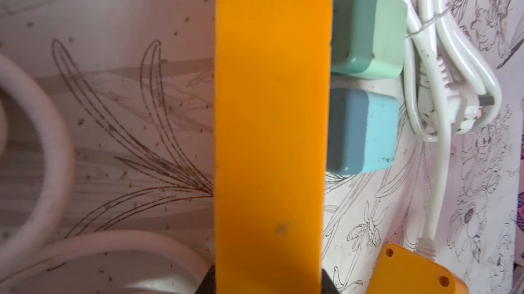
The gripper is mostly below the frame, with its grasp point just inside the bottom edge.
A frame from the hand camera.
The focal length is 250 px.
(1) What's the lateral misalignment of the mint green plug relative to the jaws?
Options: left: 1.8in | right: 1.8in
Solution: right: 1.8in
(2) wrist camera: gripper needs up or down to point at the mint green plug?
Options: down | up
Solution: up
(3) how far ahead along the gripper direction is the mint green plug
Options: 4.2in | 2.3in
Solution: 2.3in
